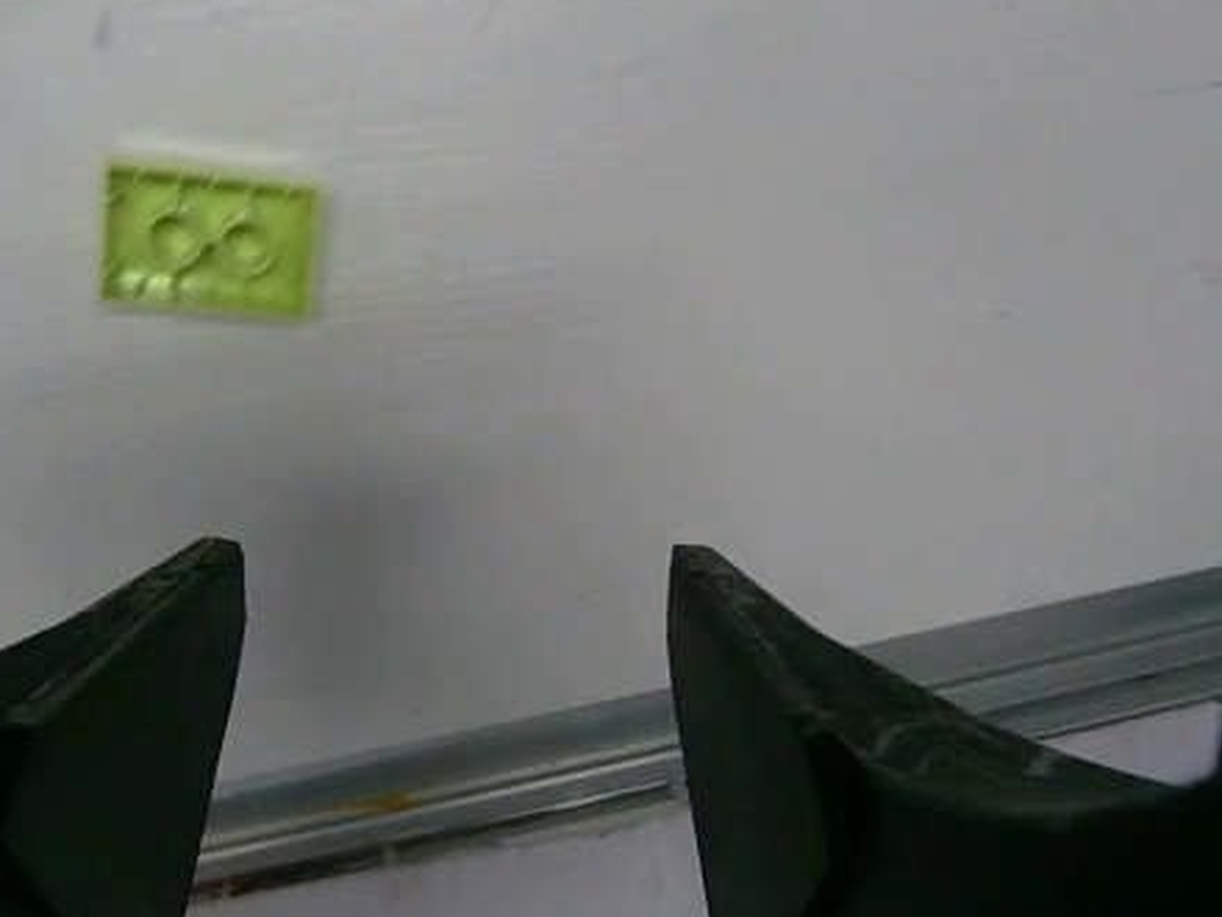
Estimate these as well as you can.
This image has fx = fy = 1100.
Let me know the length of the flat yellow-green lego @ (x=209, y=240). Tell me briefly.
5.1 cm or so.
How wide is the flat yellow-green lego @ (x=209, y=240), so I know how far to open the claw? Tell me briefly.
Just about 3.4 cm.
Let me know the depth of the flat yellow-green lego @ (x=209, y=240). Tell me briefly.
The camera is 25.6 cm from the flat yellow-green lego @ (x=209, y=240).
